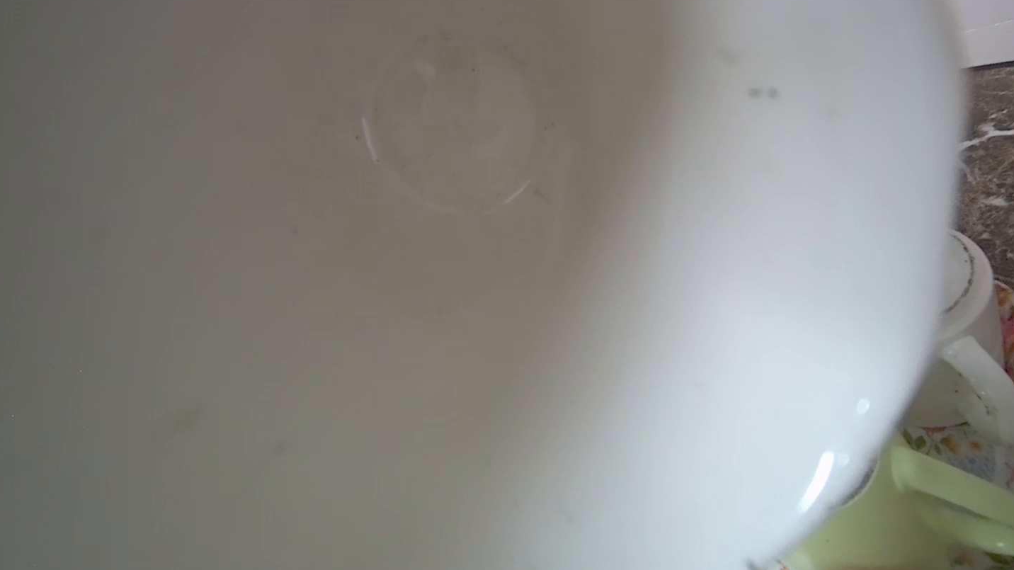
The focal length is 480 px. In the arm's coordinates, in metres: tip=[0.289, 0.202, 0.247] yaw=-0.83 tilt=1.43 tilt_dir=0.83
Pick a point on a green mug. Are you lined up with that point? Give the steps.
Green mug: at (876, 558)
Where the gripper would land if lowered vertically: below the picture
Offset right in the picture ~ 0.039 m
Offset up in the picture ~ 0.040 m
Picture right, in the arm's axes = (cos(yaw), sin(yaw)) = (cos(-0.83), sin(-0.83)) = (0.675, -0.738)
Picture up, in the arm's axes = (-sin(yaw), cos(yaw)) = (0.738, 0.675)
Move = offset right * picture right + offset up * picture up = 0.039 * (0.675, -0.738) + 0.040 * (0.738, 0.675) = (0.056, -0.002) m
Goal = tip + move = (0.289, 0.202) + (0.056, -0.002) = (0.345, 0.200) m
Distance to move = sqrt(0.056**2 + (-0.002)**2) = 0.056 m
Lined up (within 0.02 m)? 0.056 >= 0.02, so no
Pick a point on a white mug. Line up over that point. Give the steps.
White mug: at (971, 390)
Where the gripper would land if lowered vertically: below the picture
Offset right in the picture ~ 0.107 m
Offset up in the picture ~ 0.096 m
Picture right, in the arm's axes = (cos(yaw), sin(yaw)) = (cos(-0.83), sin(-0.83)) = (0.675, -0.738)
Picture up, in the arm's axes = (-sin(yaw), cos(yaw)) = (0.738, 0.675)
Move = offset right * picture right + offset up * picture up = 0.107 * (0.675, -0.738) + 0.096 * (0.738, 0.675) = (0.143, -0.014) m
Goal = tip + move = (0.289, 0.202) + (0.143, -0.014) = (0.432, 0.188) m
Distance to move = sqrt(0.143**2 + (-0.014)**2) = 0.144 m
Already lined up (within 0.02 m)? 0.144 >= 0.02, so no
